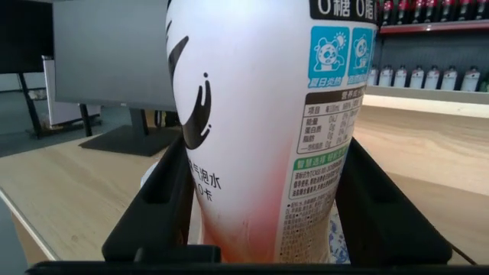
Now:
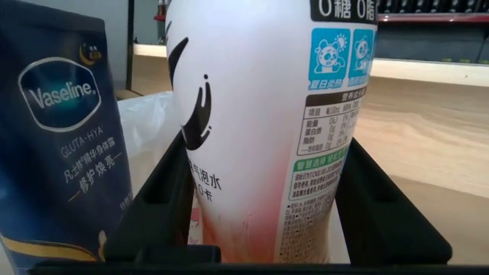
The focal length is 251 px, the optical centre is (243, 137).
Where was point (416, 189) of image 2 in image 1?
[437, 191]
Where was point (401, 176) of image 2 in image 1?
[424, 179]
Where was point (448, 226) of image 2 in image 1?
[466, 220]
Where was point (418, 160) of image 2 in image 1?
[438, 167]
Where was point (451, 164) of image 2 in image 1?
[466, 171]
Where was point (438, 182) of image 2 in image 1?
[456, 185]
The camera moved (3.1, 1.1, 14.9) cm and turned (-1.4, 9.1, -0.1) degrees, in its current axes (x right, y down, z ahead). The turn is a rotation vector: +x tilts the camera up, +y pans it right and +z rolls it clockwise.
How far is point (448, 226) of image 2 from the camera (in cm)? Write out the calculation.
Match in image 1: (466, 220)
Lens distortion: small
Corrected for the turn = (466, 220) rotated by (1.4, -9.1, 0.1) degrees = (402, 205)
Shift in x = 402 - 448 = -46 px
Pixels from centre = 402 - 243 = 159 px
Depth = (focal length * move right - pixels from centre * move ahead) / shift = (251 * 3.1 - 159 * 14.9) / (-46) = (778.1 - 2369.1) / (-46) = -1591 / (-46) = 34.6 cm
